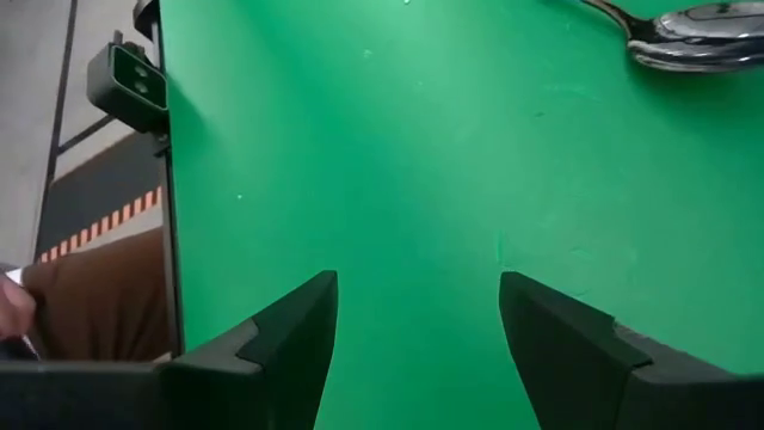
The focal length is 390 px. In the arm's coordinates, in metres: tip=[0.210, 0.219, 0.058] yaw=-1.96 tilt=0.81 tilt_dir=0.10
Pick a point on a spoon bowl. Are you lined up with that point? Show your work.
Spoon bowl: pixel (700, 29)
Spot straight below the gripper: (475, 306)
Gap right in the picture ≈ 0.100 m
Gap up in the picture ≈ 0.108 m
Picture right, in the arm's axes = (cos(yaw), sin(yaw)) = (cos(-1.96), sin(-1.96)) = (-0.379, -0.925)
Picture up, in the arm's axes = (-sin(yaw), cos(yaw)) = (0.925, -0.379)
Move = gap right * picture right + gap up * picture up = 0.100 * (-0.379, -0.925) + 0.108 * (0.925, -0.379) = (0.062, -0.133) m
Target = tip + move = (0.210, 0.219) + (0.062, -0.133) = (0.272, 0.086) m
Distance to move = sqrt(0.062^2 + (-0.133)^2) = 0.147 m
Lined up (within 0.02 m)? 0.147 >= 0.02, so no
